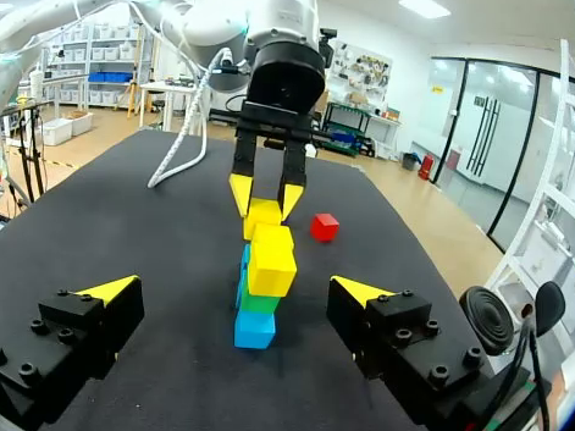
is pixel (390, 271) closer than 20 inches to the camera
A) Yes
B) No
A

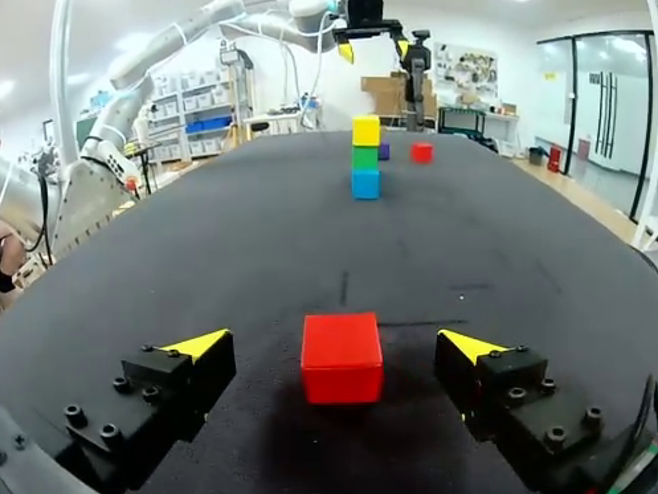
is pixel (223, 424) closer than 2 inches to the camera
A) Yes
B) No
B

